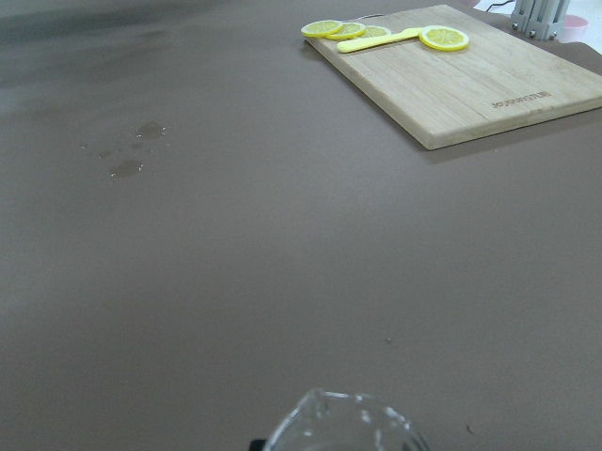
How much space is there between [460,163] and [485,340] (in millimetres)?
185

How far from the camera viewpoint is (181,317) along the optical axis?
0.897 ft

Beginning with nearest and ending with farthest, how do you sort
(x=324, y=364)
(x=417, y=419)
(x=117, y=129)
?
(x=417, y=419) < (x=324, y=364) < (x=117, y=129)

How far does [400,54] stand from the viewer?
1.748 ft

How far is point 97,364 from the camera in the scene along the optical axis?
251 millimetres

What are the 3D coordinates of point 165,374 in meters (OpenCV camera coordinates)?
(-0.077, 0.085, 0.245)

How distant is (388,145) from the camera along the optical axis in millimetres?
415

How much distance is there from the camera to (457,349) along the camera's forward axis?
25.1 cm

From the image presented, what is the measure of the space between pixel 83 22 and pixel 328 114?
1.730ft

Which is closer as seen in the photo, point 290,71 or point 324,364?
point 324,364

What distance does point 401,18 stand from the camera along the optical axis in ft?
2.084

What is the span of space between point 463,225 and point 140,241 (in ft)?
0.798

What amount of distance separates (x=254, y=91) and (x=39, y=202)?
0.259 metres

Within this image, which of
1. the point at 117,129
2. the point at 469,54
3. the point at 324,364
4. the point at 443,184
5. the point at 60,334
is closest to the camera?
the point at 324,364

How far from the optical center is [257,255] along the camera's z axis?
312 mm

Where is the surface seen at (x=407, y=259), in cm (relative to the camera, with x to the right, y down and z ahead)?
(7.4, 2.5, 30.4)

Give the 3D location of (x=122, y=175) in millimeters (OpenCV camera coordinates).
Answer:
(-162, -44, 392)

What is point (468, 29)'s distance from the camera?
0.591m

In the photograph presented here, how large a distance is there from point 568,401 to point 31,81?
64.7 cm

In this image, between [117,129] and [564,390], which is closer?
[564,390]

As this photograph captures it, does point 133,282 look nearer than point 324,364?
No

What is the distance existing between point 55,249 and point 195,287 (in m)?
0.118

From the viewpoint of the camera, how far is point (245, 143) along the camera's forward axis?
42.7cm
